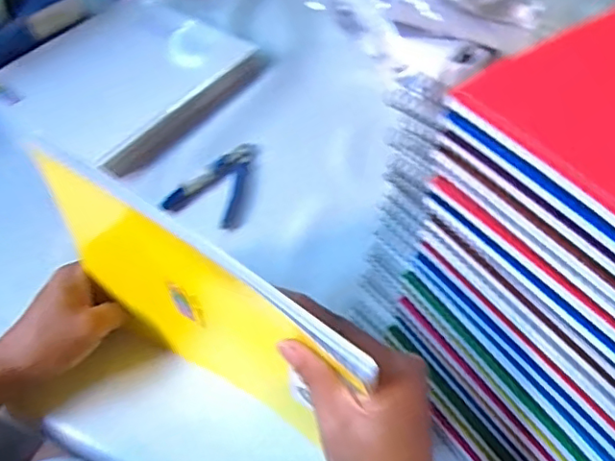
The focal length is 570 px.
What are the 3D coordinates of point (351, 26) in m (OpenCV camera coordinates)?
(0.057, -0.265, 0.752)

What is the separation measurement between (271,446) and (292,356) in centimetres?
15.7

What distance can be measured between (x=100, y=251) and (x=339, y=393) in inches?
9.82

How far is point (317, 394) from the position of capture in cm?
30.5

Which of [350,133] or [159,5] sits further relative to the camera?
[159,5]

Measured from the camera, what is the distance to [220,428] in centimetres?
44.2

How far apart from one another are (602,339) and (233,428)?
0.913ft

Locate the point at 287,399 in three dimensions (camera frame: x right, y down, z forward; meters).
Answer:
(-0.016, 0.140, 0.473)

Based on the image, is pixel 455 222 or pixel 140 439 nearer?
pixel 455 222

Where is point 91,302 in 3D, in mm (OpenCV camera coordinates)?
(-165, 55, 446)

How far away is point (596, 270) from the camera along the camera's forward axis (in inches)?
10.33

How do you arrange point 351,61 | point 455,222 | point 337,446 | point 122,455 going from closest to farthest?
1. point 337,446
2. point 455,222
3. point 122,455
4. point 351,61

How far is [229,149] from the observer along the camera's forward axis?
628 millimetres

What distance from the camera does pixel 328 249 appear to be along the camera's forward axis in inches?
21.37

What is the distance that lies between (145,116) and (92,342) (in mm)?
275

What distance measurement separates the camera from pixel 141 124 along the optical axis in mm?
615

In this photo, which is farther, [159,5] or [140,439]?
[159,5]

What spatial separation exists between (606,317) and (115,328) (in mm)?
352

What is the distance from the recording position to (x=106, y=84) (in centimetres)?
65.4

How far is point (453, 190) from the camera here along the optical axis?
32.8cm

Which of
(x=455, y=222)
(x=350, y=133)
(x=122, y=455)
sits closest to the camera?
(x=455, y=222)

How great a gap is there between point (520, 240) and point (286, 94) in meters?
0.466

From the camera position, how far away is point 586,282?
26.9cm
